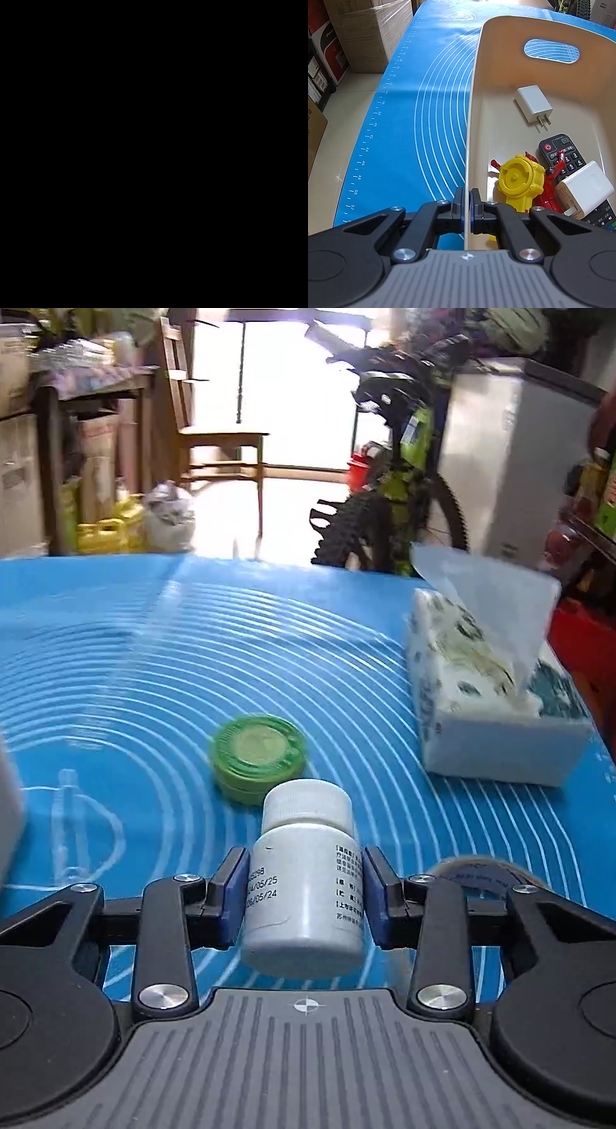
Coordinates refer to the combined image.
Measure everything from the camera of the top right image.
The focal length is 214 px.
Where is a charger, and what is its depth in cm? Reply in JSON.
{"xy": [534, 108], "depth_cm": 26.8}
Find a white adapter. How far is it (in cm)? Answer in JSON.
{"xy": [585, 192], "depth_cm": 18.4}
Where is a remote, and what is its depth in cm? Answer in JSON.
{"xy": [568, 158], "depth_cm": 23.7}
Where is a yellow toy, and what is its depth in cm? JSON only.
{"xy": [520, 180], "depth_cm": 19.6}
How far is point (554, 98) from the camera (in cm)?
30.3
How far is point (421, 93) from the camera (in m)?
0.309
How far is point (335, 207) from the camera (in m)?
0.627
